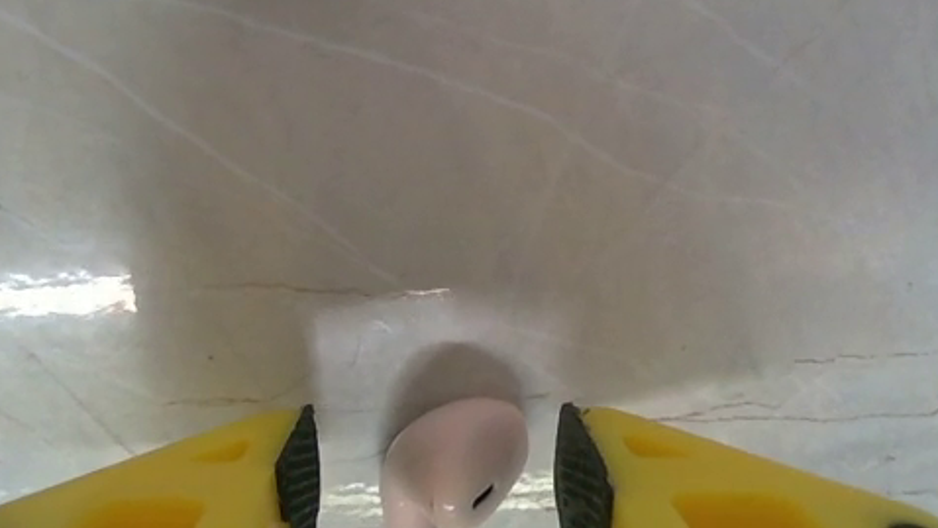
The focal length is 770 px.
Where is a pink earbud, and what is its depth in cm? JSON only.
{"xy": [454, 440], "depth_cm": 9.2}
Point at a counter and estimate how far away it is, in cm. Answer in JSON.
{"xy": [689, 77], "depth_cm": 8.2}
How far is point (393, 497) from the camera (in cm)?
9.7
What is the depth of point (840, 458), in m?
0.108
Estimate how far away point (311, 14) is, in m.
0.076
